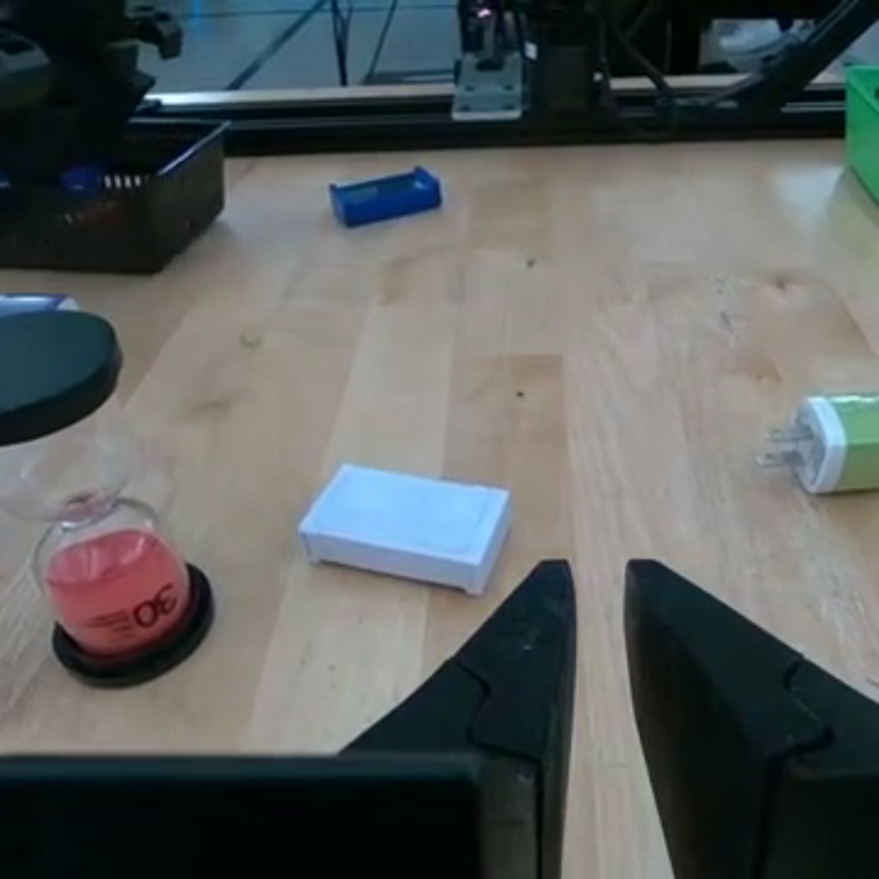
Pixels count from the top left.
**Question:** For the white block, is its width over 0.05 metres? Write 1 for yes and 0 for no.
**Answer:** 0

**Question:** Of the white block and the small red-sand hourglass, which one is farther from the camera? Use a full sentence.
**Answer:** Of the pair the small red-sand hourglass and the white block, the one farther out is the white block.

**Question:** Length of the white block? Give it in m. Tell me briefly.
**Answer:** The estimated length of the white block is 0.064 metres.

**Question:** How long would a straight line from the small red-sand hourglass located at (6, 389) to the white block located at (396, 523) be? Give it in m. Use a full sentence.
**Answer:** A string stretched from the small red-sand hourglass located at (6, 389) to the white block located at (396, 523) would measure 0.114 metres.

